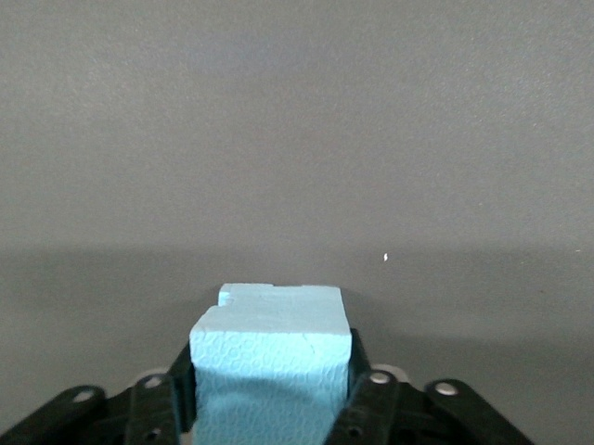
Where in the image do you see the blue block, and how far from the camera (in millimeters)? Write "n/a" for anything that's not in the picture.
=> (271, 357), 125 mm
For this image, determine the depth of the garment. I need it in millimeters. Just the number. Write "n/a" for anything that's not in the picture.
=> n/a
